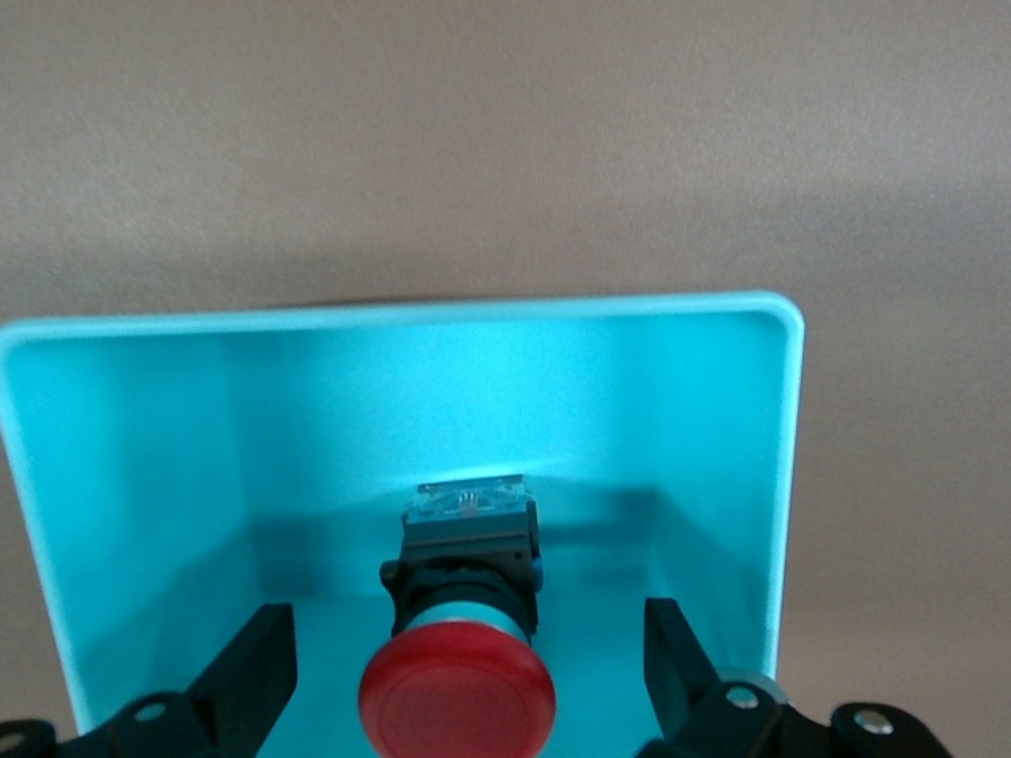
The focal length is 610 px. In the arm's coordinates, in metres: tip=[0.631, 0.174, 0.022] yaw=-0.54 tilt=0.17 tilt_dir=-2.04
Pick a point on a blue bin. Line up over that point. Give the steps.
Blue bin: at (218, 465)
Where the gripper would land: (476, 552)
Error right in the picture ≈ -0.074 m
Error up in the picture ≈ 0.035 m
Picture right, in the arm's axes = (cos(yaw), sin(yaw)) = (cos(-0.54), sin(-0.54)) = (0.858, -0.514)
Picture up, in the arm's axes = (-sin(yaw), cos(yaw)) = (0.514, 0.858)
Move = error right × picture right + error up × picture up = -0.074 × (0.858, -0.514) + 0.035 × (0.514, 0.858) = (-0.046, 0.068) m
Target = tip + move = (0.631, 0.174) + (-0.046, 0.068) = (0.585, 0.242) m
Distance to move = √((-0.046)² + 0.068²) = 0.082 m
Lined up already (within 0.02 m)? 0.082 ≥ 0.02, so no
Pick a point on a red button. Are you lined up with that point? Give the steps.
Red button: at (454, 687)
Where the gripper would land: (476, 552)
Error right in the picture ≈ -0.001 m
Error up in the picture ≈ 0.017 m, after correcting for the viewing angle (in raw pixels, the point is below the landing spot)
Picture right, in the arm's axes = (cos(yaw), sin(yaw)) = (cos(-0.54), sin(-0.54)) = (0.858, -0.514)
Picture up, in the arm's axes = (-sin(yaw), cos(yaw)) = (0.514, 0.858)
Move = error right × picture right + error up × picture up = -0.001 × (0.858, -0.514) + 0.017 × (0.514, 0.858) = (0.008, 0.015) m
Target = tip + move = (0.631, 0.174) + (0.008, 0.015) = (0.639, 0.189) m
Distance to move = √(0.008² + 0.015²) = 0.017 m
Lined up (within 0.02 m)? 0.017 < 0.02, so yes
